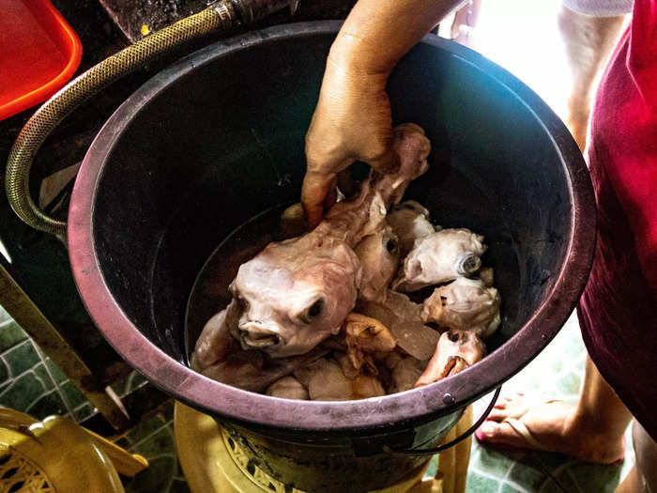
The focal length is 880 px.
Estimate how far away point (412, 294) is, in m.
0.930
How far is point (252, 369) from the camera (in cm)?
85.0
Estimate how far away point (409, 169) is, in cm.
90.3
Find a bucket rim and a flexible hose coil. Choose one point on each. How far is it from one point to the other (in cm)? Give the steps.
Bucket rim: pixel (327, 411), depth ≈ 64.4 cm
Flexible hose coil: pixel (90, 89), depth ≈ 81.3 cm
Gap in the image plane ≈ 34.6 cm
Depth gap = 81.3 - 64.4 = 16.9 cm
Distance = √(gap in the image plane² + depth gap²) = √(34.6² + 16.9²) = 38.5 cm
